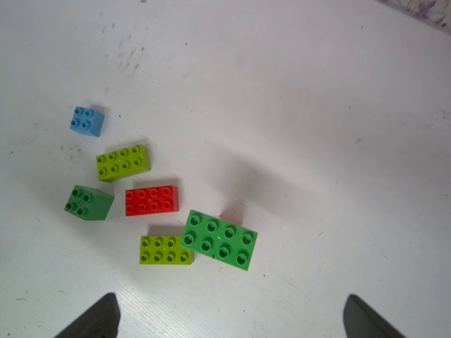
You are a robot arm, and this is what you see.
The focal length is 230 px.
<question>Need the wide green brick near <224, 241>'s length.
a. 172 mm
b. 63 mm
c. 104 mm
d. 38 mm</question>
<answer>b</answer>
<question>how wide the wide green brick near <224, 241> is?
a. 32 mm
b. 48 mm</question>
<answer>a</answer>
<question>Tell me how far into the scene the wide green brick near <224, 241> sits, measured from the camera.
a. 201 mm
b. 444 mm
c. 299 mm
d. 660 mm</question>
<answer>a</answer>
